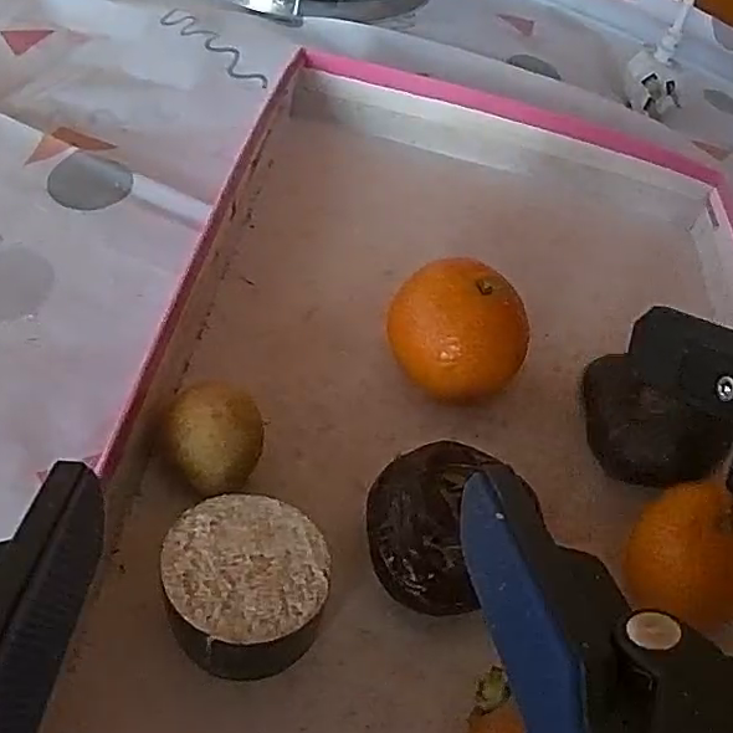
How much jaw opening does the orange at (455, 326) require (centimeters)? No need to be exact. Reply in plain English.
Looks like 4 cm.
Report the depth value at the orange at (455, 326). (Unit: centimeters) No need to be exact. Reply in plain English.
Somewhere near 20 cm.
what's the real distance the orange at (455, 326) to the dark round fruit at (413, 498)
(Unit: centimeters) No need to be exact. Reply in plain English.
It's about 5 cm.
